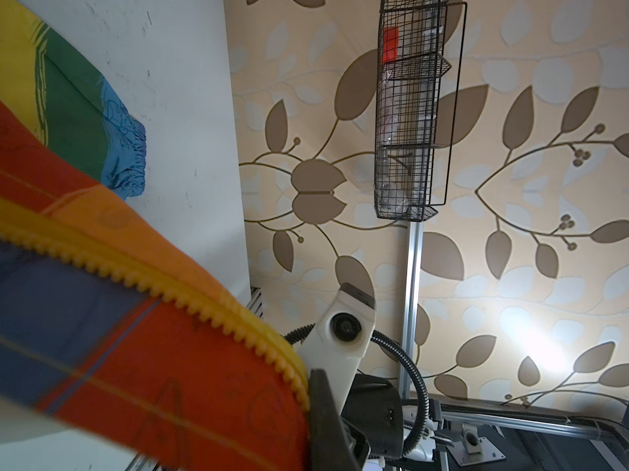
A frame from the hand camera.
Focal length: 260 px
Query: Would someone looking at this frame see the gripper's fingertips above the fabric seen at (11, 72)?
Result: No.
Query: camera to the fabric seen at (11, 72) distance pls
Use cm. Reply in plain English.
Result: 20.4 cm.
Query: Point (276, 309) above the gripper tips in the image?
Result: Yes.
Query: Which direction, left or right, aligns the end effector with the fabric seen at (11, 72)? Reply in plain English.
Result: I'd say left.
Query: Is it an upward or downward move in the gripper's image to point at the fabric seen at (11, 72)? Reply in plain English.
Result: Direction: up.
